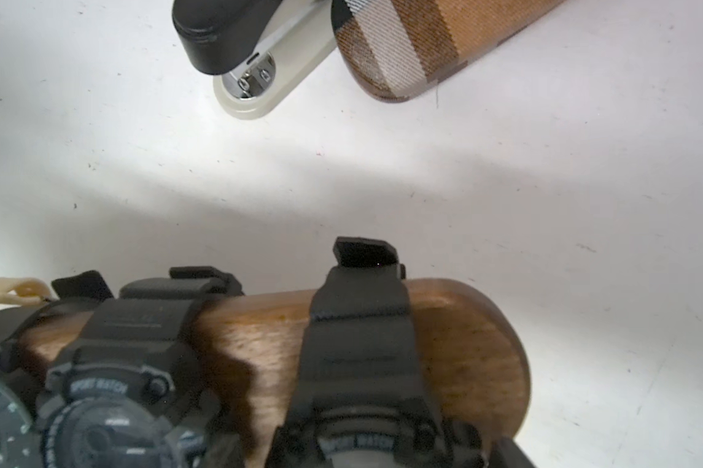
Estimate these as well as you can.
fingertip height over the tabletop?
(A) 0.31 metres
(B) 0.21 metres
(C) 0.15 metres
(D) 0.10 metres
D

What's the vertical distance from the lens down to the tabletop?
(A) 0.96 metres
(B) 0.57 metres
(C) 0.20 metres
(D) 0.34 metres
C

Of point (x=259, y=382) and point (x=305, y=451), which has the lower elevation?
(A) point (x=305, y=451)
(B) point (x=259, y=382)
B

